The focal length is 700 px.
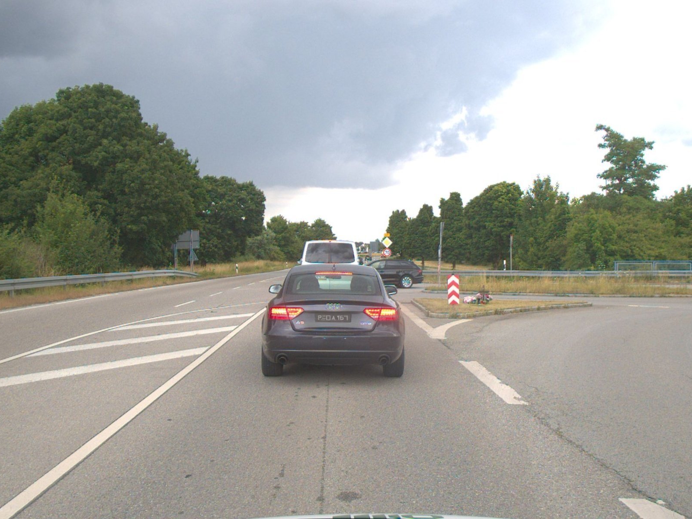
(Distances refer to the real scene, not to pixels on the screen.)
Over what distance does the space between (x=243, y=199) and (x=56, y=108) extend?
29.5 m

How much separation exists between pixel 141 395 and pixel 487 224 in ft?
213

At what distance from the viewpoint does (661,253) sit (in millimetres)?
43891

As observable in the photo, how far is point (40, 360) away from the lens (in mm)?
10160

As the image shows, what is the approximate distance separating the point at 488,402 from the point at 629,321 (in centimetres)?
1170

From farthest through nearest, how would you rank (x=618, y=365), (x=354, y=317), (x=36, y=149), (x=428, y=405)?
(x=36, y=149) → (x=618, y=365) → (x=354, y=317) → (x=428, y=405)

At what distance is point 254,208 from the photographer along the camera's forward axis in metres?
77.6

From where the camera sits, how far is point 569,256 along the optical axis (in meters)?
43.8

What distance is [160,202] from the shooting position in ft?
139

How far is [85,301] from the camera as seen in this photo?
23049 mm

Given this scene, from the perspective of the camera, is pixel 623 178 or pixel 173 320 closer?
pixel 173 320

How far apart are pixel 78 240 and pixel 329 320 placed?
85.4ft

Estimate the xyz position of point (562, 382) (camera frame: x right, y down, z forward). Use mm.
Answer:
(2696, 1460, 8685)

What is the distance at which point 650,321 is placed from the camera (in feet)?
57.7

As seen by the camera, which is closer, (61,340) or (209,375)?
(209,375)

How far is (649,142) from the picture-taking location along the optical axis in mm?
47593

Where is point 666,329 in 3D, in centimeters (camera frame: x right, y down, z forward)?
(720, 149, 1563)

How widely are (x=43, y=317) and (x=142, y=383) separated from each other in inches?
396

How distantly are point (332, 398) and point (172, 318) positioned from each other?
33.4 ft

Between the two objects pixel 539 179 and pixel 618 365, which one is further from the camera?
pixel 539 179

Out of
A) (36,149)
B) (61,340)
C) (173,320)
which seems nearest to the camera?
(61,340)

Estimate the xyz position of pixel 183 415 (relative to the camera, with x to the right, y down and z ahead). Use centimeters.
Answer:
(-158, 145, 681)

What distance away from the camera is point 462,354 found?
11.1 metres
